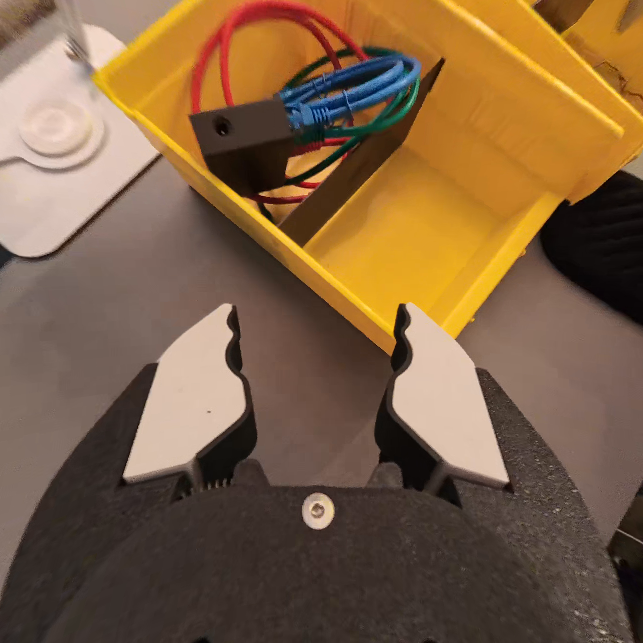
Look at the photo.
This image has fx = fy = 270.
How far back from the lens is point <539, 452>? Answer in centimetres. Round it. Tell me briefly. Approximately 6 cm.
is the yellow bin near <470, 115> closer than 10 cm to the camera no
Find which of point <407, 58> and the black switch near <243, 135> lies farther from the camera. Tell me briefly. Point <407, 58>, by depth.
How much more depth does point <556, 267> have than point <186, 137>? Answer in centimetres. Round it. Tell me briefly. 4 cm, approximately.
